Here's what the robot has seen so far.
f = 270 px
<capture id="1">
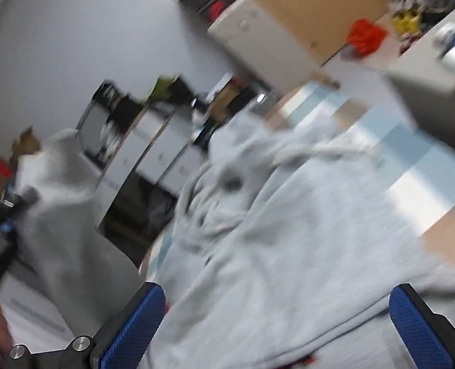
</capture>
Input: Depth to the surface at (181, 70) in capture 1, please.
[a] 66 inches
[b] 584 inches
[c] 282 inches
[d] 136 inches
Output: [a]
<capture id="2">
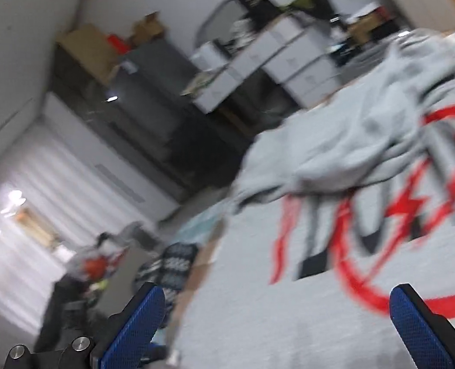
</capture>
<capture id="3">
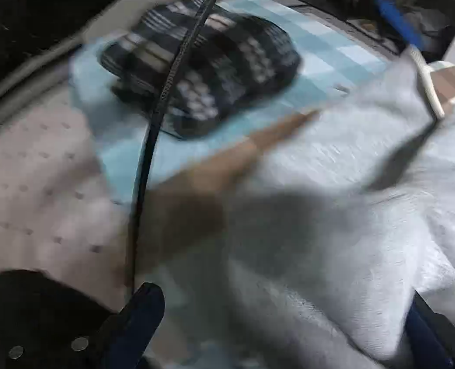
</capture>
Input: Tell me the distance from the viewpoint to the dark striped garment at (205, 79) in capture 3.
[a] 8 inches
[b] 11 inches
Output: [b]
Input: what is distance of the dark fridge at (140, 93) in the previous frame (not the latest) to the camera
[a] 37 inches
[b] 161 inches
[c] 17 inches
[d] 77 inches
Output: [d]
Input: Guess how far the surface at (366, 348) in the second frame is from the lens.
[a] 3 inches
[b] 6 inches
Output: [b]
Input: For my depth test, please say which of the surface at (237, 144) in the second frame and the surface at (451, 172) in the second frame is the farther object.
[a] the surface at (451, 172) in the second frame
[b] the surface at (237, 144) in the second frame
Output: [b]
